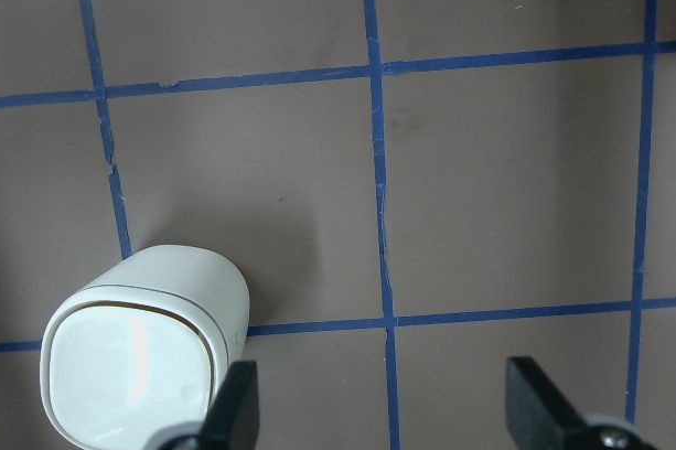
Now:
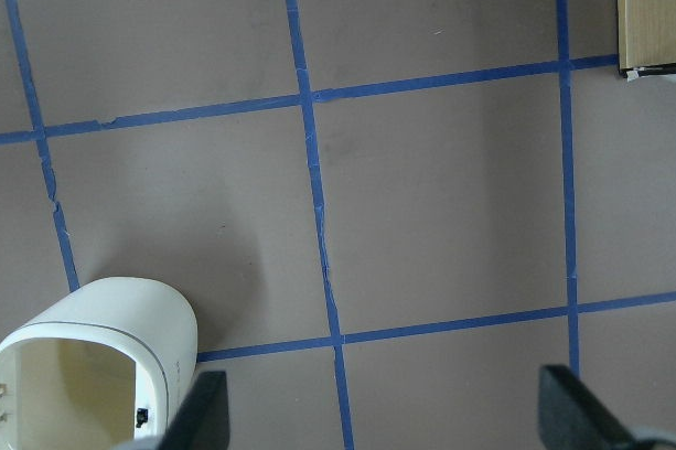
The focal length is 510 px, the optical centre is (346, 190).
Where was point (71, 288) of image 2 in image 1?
[123, 254]
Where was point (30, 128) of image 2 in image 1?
[90, 87]
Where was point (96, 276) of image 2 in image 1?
[149, 243]
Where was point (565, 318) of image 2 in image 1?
[627, 313]
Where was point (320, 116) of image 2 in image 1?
[388, 89]
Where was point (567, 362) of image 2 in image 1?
[625, 359]
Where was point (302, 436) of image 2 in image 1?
[347, 417]
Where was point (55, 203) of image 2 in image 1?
[112, 166]
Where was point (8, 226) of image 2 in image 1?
[63, 187]
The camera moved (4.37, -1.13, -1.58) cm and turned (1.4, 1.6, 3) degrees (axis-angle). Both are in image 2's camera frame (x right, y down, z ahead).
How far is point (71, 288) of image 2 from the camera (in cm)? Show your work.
In image 1: (123, 254)
Lens distortion: small
Without the rotation = (123, 254) rotated by (-1.4, -1.6, -3) degrees = (109, 280)
Disparity in x = 109 - 71 = 38 px
Pixels from centre = 109 - 346 = -237 px
Depth = (focal length * move right - pixels from centre * move ahead) / disparity = (510 * 4.37 - (-237) * (-1.58)) / 38 = (2228.7 - 374.46) / 38 = 1854.24 / 38 = 48.8 cm
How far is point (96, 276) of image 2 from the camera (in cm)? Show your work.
In image 1: (149, 243)
Lens distortion: small
Without the rotation = (149, 243) rotated by (-1.4, -1.6, -3) degrees = (135, 267)
Disparity in x = 135 - 96 = 39 px
Pixels from centre = 135 - 346 = -211 px
Depth = (focal length * move right - pixels from centre * move ahead) / disparity = (510 * 4.37 - (-211) * (-1.58)) / 39 = (2228.7 - 333.38) / 39 = 1895.32 / 39 = 48.6 cm
